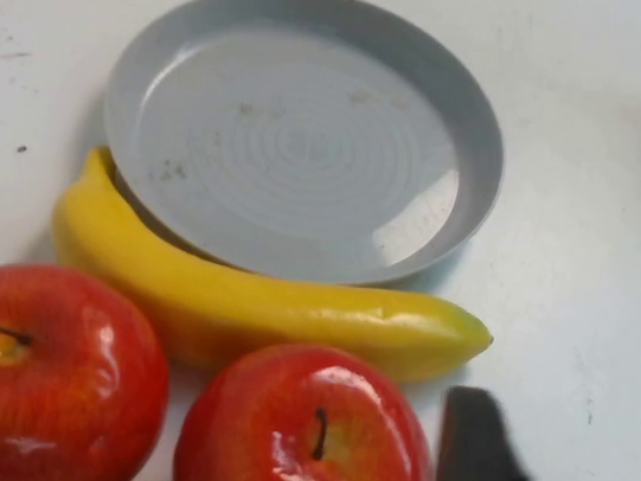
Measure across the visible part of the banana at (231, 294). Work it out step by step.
True span ≈ 15.6 cm
Edges: (53, 215), (423, 380)
Span in pixels = √((423 − 53)² + (380 − 215)²) = 405 px
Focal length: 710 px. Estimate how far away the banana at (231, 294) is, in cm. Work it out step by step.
Distance = focal length × true span ÷ span in pixels = 710 × 15.6 ÷ 405 = 27.3 cm
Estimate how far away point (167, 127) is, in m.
0.335
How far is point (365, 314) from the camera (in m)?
0.264
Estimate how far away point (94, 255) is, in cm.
26.1
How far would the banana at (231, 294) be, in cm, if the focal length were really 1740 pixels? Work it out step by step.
Distance = focal length × true span ÷ span in pixels = 1740 × 15.6 ÷ 405 = 67.0 cm
